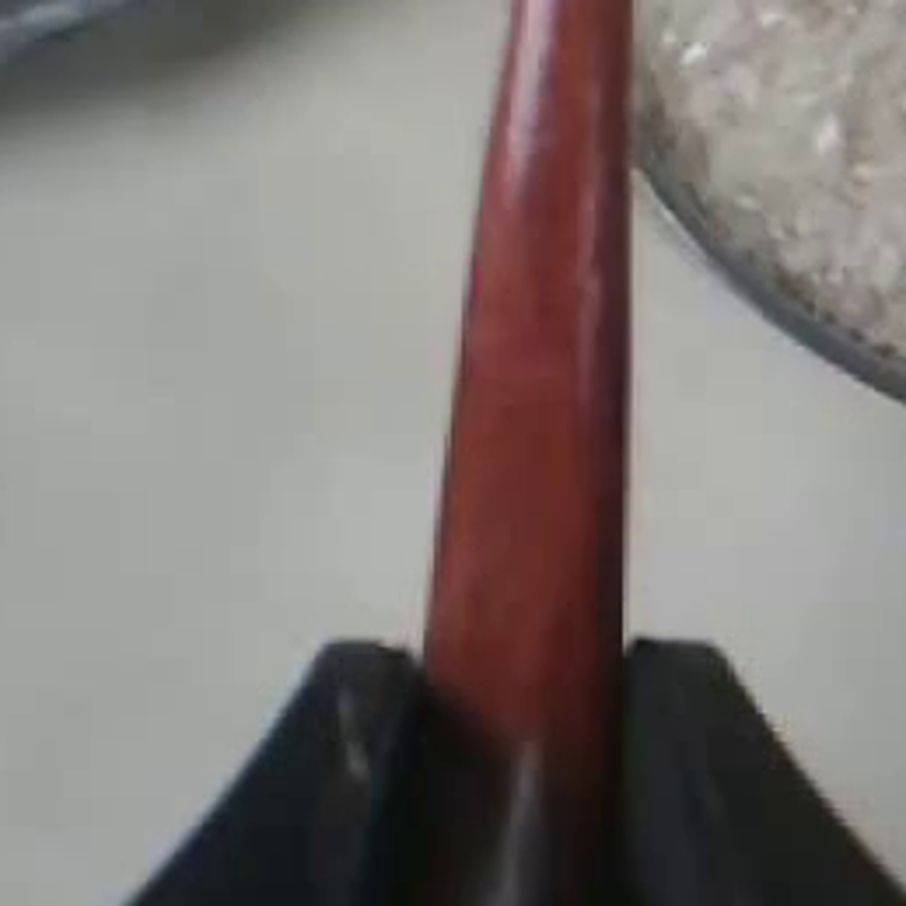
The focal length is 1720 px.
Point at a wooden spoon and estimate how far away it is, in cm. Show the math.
Location: (526, 589)
Edge pixels: (467, 308), (628, 318)
Apparent span = sqrt((628 - 467)^2 + (318 - 308)^2) = 161 px
Real span: about 1.0 cm
Distance from the camera = focal length * real span / apparent span = 1720 * 1.0 / 161 = 10.7 cm
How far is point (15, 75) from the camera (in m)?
0.212
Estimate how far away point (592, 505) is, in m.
0.108
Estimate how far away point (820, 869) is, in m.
0.086
